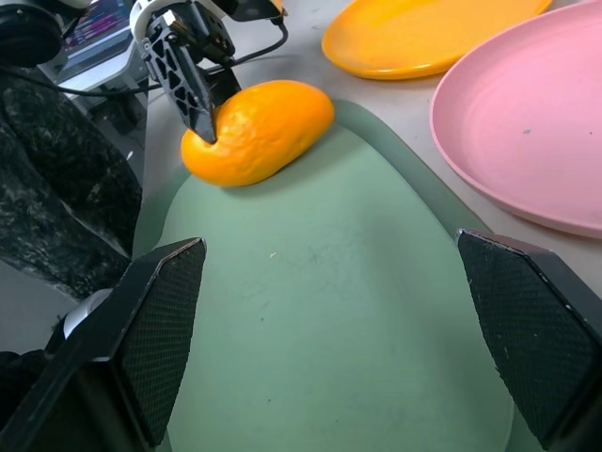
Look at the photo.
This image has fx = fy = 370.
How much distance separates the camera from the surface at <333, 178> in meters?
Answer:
0.247 meters.
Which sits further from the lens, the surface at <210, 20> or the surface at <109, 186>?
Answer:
The surface at <109, 186>.
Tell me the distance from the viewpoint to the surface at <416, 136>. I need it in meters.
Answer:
0.248 meters.
